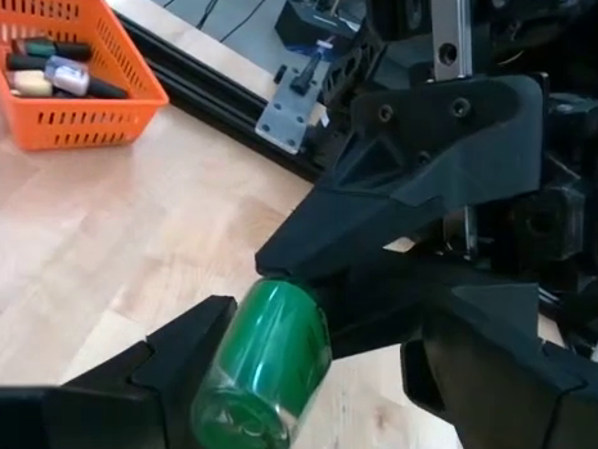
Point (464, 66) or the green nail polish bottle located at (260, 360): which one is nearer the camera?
It's the green nail polish bottle located at (260, 360).

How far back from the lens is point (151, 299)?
Maybe 10.8 inches.

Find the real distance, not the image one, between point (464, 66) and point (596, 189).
About 2.1 inches apart.

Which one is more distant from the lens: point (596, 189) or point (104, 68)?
Point (104, 68) is the farther one.

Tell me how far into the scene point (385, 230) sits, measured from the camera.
The depth is 3.9 inches.

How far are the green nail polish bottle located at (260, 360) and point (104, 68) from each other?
Estimated: 15.1 inches.

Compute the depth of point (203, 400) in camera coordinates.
I'd estimate 2.7 inches.

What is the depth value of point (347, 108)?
It's 16.4 inches away.

